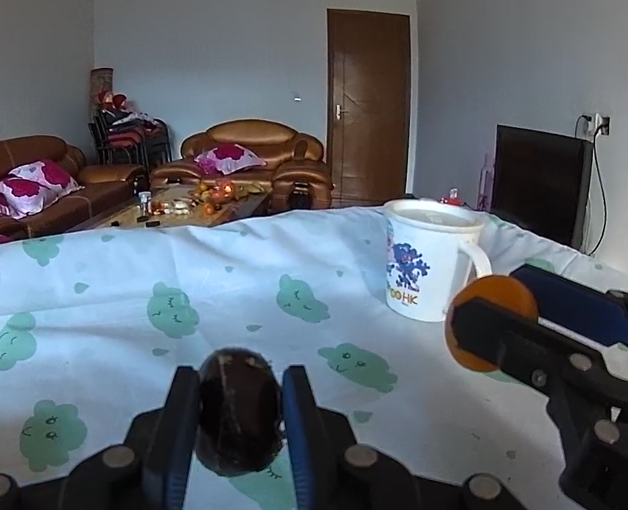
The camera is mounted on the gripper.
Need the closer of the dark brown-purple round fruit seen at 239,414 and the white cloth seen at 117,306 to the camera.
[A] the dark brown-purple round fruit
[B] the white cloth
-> A
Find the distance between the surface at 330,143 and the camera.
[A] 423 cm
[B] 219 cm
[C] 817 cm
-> A
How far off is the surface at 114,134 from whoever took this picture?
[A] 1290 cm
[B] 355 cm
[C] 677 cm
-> B
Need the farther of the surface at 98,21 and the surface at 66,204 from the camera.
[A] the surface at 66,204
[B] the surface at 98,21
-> B
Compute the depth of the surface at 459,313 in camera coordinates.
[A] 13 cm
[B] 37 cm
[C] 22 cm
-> A
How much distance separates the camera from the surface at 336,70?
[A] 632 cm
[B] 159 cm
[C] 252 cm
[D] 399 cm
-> D
